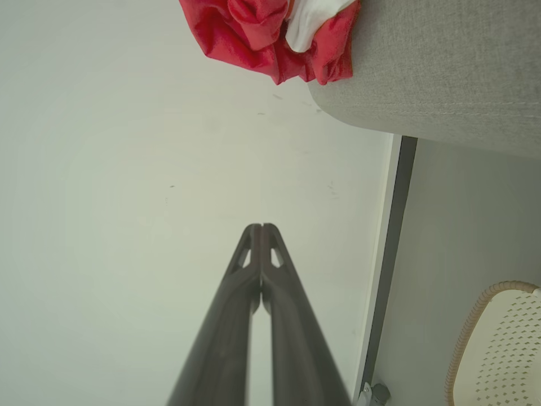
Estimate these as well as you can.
Input: What's the distance from my viewpoint to pixel 377,47? Roughly is fine.
Output: around 23 centimetres
Input: Compute the norm of the vector from pixel 199,313 to the seat seen at 475,74. Roughly is fine.
Output: around 80 centimetres
Input: Estimate the camera's range to the seat seen at 475,74. Roughly is fine.
Output: around 16 centimetres
Input: does pixel 172,68 sit further than 35 centimetres away from the lens
Write 1 for yes and 0 for no.
Output: 1
Input: What's the camera's distance to pixel 506,89? Roughly is fine.
Output: around 15 centimetres
Input: Checking: how far is pixel 199,313 from my camera right now? Roughly is fine.
Output: around 77 centimetres
Input: Using depth, how far is pixel 377,47 from pixel 172,68? Roughly is fine.
Output: around 44 centimetres
Input: What's farther from the viewpoint: pixel 319,117 or pixel 394,326?
Output: pixel 394,326
